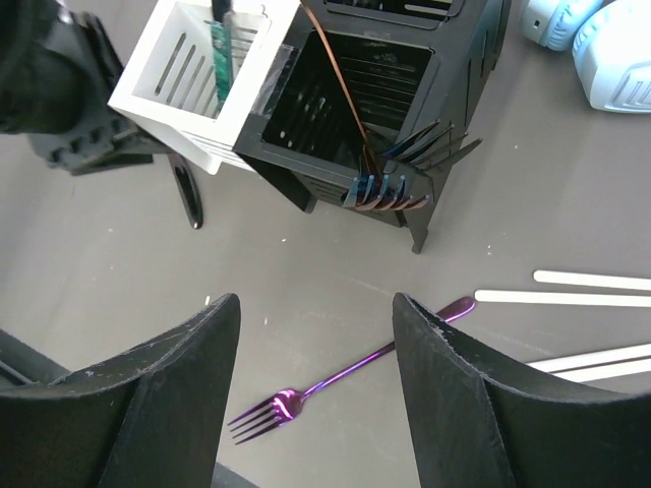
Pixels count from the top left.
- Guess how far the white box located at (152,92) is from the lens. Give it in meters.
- I'd say 0.281 m.
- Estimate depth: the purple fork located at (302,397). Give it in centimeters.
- Looks like 31.9 cm.
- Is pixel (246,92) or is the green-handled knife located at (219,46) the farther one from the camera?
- The green-handled knife located at (219,46), I'd say.
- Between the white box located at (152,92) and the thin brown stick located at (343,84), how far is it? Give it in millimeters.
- It's about 139 mm.
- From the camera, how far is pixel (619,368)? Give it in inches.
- About 10.4 in from the camera.
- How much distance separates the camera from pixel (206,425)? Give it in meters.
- Maybe 0.105 m.
